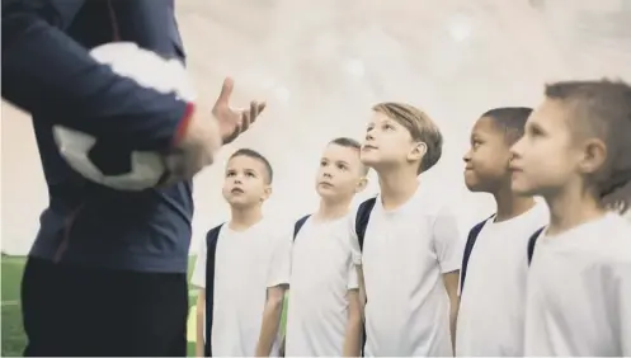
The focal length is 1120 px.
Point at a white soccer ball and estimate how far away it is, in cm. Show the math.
Location: (121, 159)
Endpoints: (99, 183), (152, 52)
Size in the image = sqrt((152 - 99)**2 + (183 - 52)**2) = 141 px
Actual size ~ 21.0 cm
Distance = focal length * actual size / size in the image = 1120 * 21.0 / 141 = 166.8 cm
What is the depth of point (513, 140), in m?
2.28
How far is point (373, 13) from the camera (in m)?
2.40
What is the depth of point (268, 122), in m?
2.40
